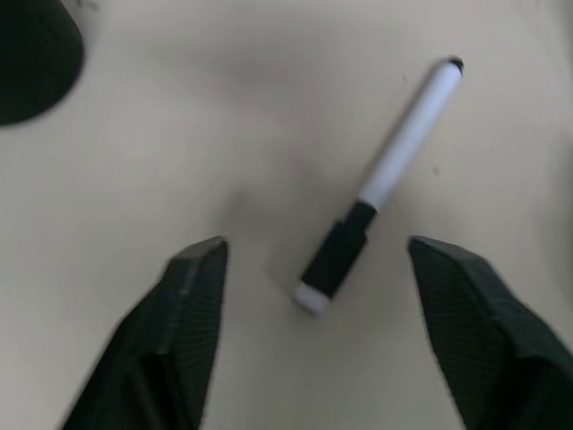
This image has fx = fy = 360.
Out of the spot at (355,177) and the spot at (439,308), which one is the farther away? spot at (355,177)
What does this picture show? A marker lies on a pale surface between two dark gripper fingers, with part of a dark rounded object at the upper left.
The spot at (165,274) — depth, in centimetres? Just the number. 7.3
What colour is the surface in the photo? The surface is a pale greyish beige.
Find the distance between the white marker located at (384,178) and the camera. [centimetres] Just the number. 12.9
